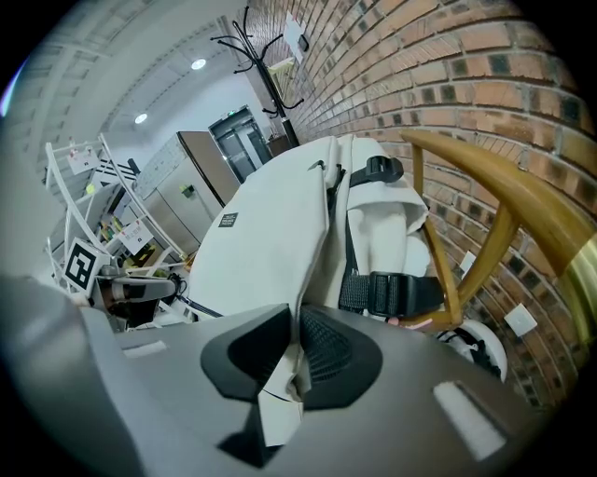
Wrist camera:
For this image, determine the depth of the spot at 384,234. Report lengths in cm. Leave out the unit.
11.7
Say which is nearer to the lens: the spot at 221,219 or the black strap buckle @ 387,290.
black strap buckle @ 387,290
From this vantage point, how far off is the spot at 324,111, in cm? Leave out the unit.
79.1
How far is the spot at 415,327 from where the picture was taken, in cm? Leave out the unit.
8.5
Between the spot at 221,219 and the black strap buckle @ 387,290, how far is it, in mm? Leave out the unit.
266
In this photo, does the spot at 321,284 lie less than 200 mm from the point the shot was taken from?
Yes.
